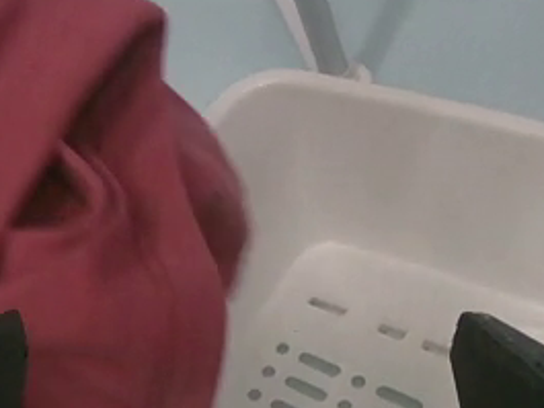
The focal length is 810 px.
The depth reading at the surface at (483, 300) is 52 cm.
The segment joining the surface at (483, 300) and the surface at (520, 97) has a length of 20 cm.
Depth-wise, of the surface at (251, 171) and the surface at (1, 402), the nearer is the surface at (1, 402).
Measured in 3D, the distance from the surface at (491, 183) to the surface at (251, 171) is 15 cm.
